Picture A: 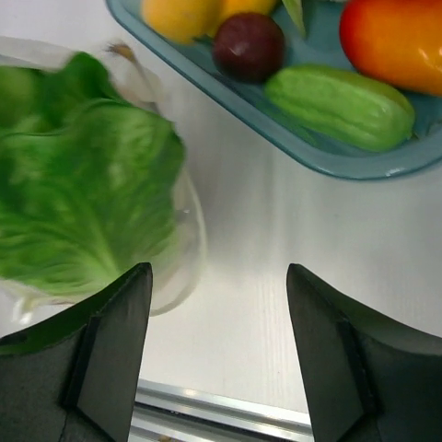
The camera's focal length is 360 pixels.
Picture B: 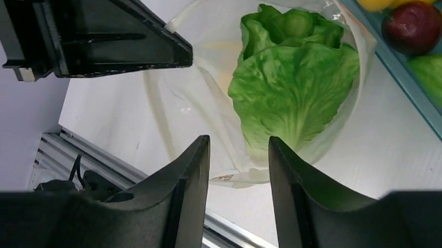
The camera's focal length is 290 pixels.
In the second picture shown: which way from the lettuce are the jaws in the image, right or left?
left

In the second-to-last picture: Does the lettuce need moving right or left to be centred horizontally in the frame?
right

